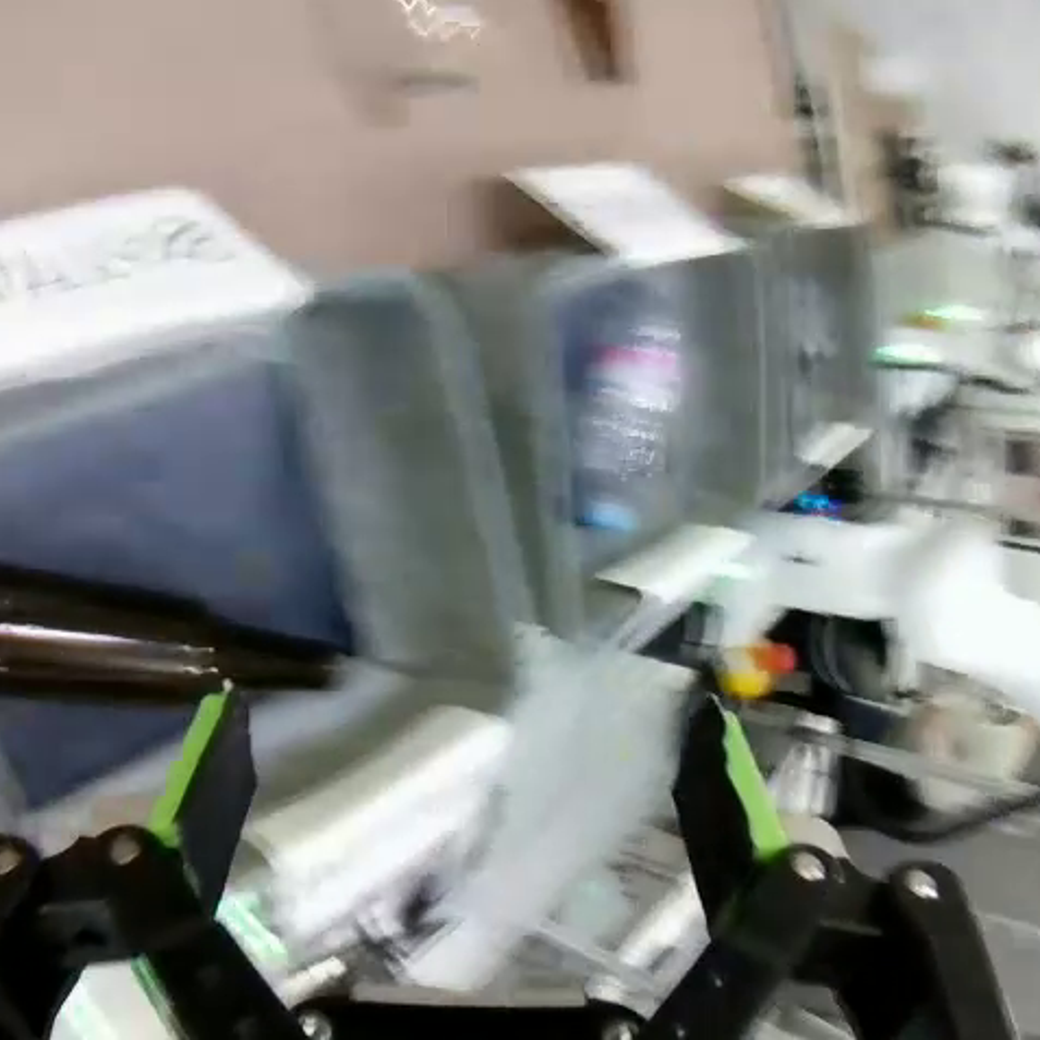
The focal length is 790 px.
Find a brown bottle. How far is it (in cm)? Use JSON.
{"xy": [33, 635], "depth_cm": 28.8}
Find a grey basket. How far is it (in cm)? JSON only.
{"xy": [155, 472], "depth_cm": 35.9}
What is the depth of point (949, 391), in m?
2.061
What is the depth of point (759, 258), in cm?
54.4
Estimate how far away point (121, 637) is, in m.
0.313
